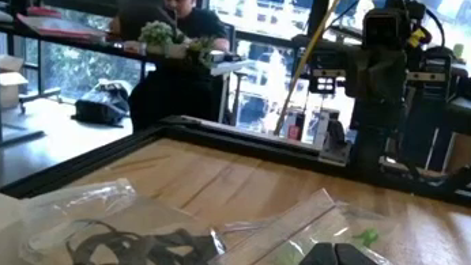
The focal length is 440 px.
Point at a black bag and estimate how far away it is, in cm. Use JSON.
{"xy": [104, 106], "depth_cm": 369.1}
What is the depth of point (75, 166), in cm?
56.7
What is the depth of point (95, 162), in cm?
60.1
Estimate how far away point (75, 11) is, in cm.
285.3
